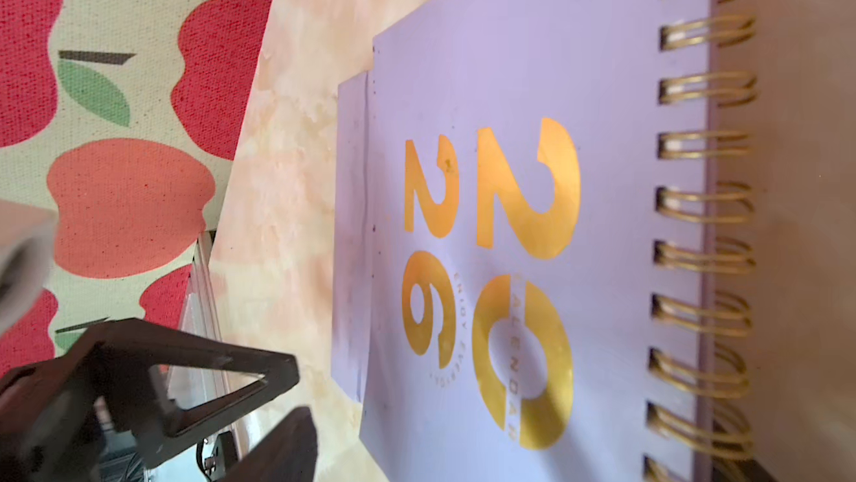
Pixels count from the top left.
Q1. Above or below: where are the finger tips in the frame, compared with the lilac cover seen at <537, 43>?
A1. below

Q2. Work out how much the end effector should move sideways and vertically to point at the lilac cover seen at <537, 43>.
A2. 1.0cm right, then 7.1cm up

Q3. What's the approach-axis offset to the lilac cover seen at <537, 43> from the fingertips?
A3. approximately 4.0cm

